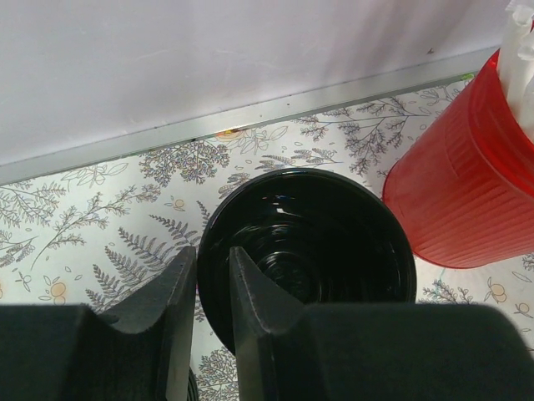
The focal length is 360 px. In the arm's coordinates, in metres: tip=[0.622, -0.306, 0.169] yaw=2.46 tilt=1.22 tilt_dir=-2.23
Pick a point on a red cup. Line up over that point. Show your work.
Red cup: pixel (476, 192)
Spot straight below the gripper: (215, 252)
Gap right in the picture: about 0.135 m
Gap up in the picture: about 0.036 m
Picture right, in the arm's axes = (cos(yaw), sin(yaw)) = (cos(2.46), sin(2.46)) = (-0.777, 0.630)
Picture up, in the arm's axes = (-sin(yaw), cos(yaw)) = (-0.630, -0.777)
Move = gap right * picture right + gap up * picture up = 0.135 * (-0.777, 0.630) + 0.036 * (-0.630, -0.777) = (-0.128, 0.057) m
Target = tip + move = (0.622, -0.306) + (-0.128, 0.057) = (0.494, -0.249) m
Length of the move = sqrt((-0.128)^2 + 0.057^2) = 0.140 m
Already lined up (within 0.02 m)? 0.140 >= 0.02, so no
